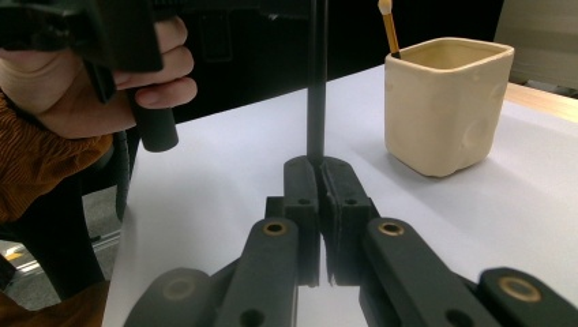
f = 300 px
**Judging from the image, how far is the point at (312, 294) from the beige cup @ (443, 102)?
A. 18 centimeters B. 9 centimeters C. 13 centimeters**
A.

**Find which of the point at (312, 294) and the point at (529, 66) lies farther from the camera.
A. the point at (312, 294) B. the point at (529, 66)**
B.

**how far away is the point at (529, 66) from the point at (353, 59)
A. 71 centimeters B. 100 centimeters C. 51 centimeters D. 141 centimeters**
B.

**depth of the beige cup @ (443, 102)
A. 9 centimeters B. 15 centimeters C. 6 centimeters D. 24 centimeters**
D.

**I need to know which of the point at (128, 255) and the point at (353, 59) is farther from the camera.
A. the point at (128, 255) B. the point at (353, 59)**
B.

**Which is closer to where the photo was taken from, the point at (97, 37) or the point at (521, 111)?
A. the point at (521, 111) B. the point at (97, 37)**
B.

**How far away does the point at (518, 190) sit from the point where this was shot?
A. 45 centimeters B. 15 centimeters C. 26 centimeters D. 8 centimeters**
C.

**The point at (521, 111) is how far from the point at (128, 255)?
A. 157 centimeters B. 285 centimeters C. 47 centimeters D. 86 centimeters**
C.

